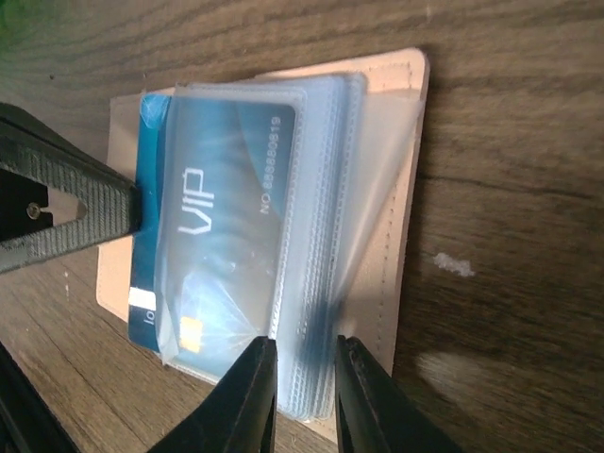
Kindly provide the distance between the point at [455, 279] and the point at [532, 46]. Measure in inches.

2.1

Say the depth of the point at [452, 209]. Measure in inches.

3.4

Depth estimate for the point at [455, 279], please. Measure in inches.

3.4

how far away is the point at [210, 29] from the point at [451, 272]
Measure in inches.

5.0

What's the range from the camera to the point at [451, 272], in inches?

3.4

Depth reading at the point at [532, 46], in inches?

3.1

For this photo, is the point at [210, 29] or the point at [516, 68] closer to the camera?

point at [516, 68]

